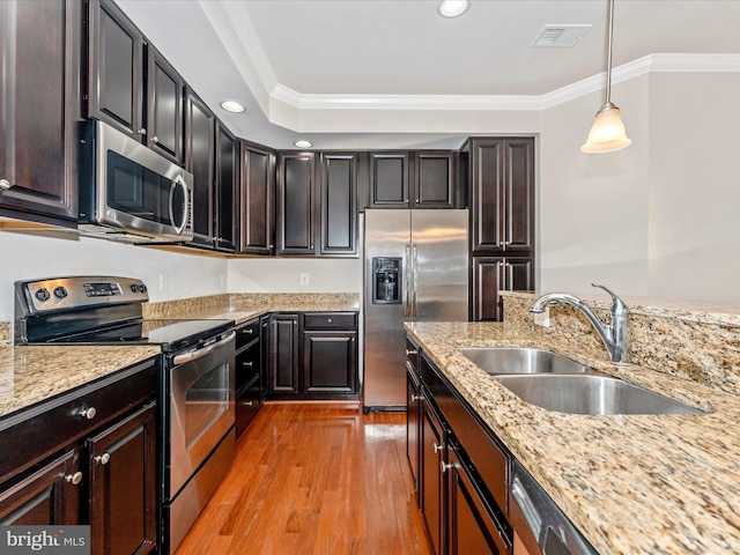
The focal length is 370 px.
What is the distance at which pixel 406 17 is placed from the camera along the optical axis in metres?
2.05

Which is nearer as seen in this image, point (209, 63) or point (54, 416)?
point (54, 416)

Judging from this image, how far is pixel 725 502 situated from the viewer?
465 millimetres

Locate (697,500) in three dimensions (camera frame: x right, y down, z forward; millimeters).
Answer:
(420, 285, 469)

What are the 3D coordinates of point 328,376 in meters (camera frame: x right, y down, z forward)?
(-0.37, 0.88, 3.27)

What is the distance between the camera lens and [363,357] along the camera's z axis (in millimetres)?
3162

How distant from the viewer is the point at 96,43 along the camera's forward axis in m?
1.42

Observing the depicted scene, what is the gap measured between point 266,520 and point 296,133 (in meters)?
2.63

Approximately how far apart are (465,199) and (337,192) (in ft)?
3.83

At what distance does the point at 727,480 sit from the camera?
0.52 m

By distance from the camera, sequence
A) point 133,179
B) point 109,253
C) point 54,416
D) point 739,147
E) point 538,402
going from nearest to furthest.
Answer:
point 54,416 < point 538,402 < point 133,179 < point 109,253 < point 739,147

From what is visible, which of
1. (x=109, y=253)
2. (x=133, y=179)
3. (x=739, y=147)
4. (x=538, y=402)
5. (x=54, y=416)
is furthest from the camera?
(x=739, y=147)

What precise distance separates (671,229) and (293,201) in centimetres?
291

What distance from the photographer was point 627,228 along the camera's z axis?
8.38 feet

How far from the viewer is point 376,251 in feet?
10.1

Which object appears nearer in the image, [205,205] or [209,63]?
[209,63]

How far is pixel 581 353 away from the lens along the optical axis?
1373 millimetres

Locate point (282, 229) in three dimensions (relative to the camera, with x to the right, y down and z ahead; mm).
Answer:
(-808, -444, 3387)

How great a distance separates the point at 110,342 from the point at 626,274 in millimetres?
3030

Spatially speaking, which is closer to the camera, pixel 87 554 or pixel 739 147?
pixel 87 554

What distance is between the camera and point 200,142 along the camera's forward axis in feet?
7.96

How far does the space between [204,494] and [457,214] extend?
2577 mm

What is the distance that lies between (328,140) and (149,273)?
1.77 metres
